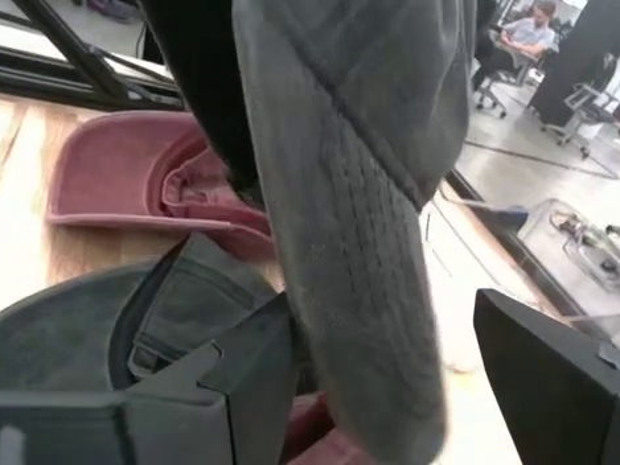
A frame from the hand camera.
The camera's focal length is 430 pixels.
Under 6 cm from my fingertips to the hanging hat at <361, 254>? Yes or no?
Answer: yes
